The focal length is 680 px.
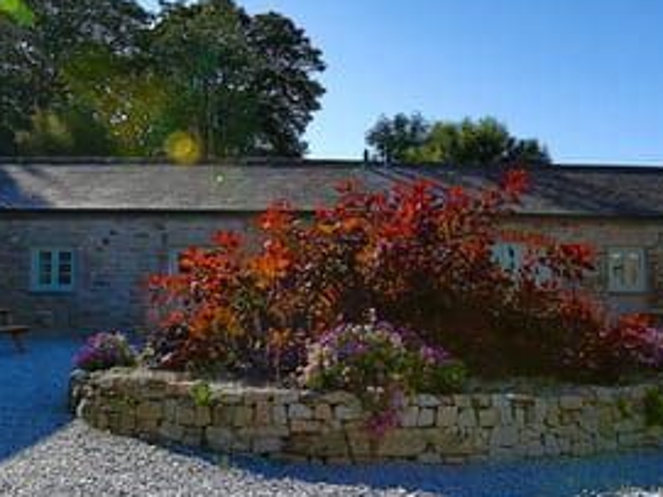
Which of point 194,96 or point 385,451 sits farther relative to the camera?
point 194,96

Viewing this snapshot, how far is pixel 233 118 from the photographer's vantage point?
106 ft

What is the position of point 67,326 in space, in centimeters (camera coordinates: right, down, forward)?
(-605, 180, 1559)

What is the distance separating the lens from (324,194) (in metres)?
16.8

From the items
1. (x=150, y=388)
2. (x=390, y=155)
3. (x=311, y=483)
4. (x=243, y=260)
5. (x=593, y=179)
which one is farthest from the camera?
(x=390, y=155)

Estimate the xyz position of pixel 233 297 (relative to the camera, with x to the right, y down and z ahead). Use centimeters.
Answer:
(-91, 46, 631)

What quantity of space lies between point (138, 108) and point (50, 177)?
15679mm

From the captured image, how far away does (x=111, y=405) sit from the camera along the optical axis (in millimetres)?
5623

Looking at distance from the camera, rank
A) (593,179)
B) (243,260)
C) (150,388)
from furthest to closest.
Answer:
(593,179)
(243,260)
(150,388)

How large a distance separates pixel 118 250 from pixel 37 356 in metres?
4.65

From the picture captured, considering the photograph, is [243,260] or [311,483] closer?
[311,483]

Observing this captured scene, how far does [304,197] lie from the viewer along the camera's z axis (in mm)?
16612

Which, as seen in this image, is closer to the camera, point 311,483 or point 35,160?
point 311,483

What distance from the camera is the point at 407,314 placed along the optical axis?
6079 millimetres

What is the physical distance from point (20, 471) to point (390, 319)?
3148mm

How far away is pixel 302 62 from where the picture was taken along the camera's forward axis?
123ft

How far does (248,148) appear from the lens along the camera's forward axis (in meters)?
33.8

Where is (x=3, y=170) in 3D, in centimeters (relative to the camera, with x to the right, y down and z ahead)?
(-873, -207, 1827)

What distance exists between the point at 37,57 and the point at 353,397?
105 feet

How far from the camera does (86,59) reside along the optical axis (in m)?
32.7

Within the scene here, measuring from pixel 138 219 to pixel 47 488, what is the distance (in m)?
12.1

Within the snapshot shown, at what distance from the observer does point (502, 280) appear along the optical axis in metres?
6.23

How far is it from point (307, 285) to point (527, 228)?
35.1 ft
